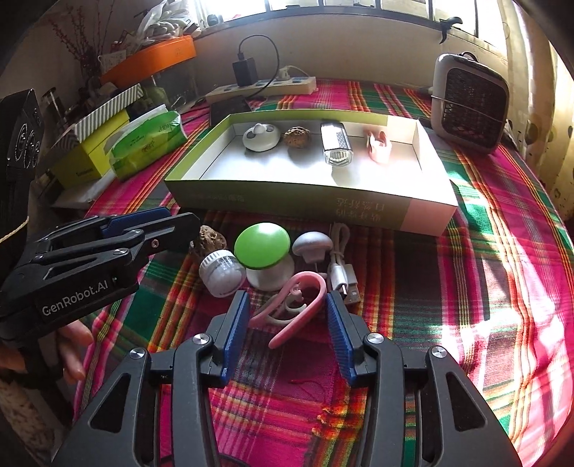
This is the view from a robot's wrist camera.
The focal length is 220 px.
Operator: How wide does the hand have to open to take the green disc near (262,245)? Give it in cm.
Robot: I'd estimate 3.3 cm.
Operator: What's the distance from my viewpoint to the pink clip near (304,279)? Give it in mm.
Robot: Approximately 123 mm.
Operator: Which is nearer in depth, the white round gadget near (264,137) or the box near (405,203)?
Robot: Should be the box.
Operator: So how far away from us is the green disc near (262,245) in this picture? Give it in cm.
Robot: Around 12.7 cm.
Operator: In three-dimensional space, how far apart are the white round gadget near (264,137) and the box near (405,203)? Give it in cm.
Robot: It's about 17.4 cm.
